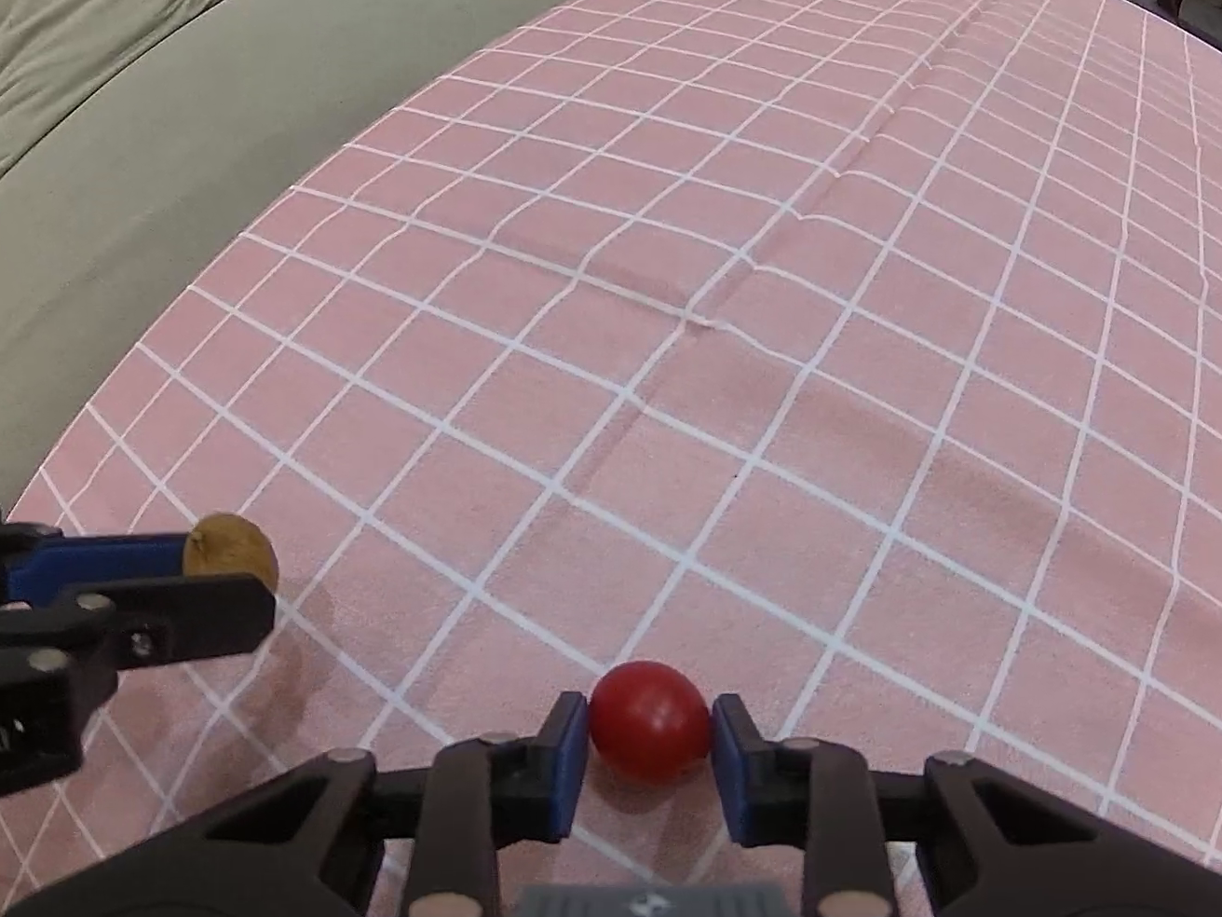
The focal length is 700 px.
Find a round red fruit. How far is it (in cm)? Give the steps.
Pixel: (649, 720)
Endpoints: (649, 661), (649, 786)
Span in pixels = 786 − 661 = 125 px
Actual span ≈ 2.7 cm
Distance = focal length × actual span / span in pixels = 700 × 2.7 / 125 = 15.1 cm
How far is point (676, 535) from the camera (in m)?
0.193
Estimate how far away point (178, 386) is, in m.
0.236
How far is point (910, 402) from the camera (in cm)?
20.8
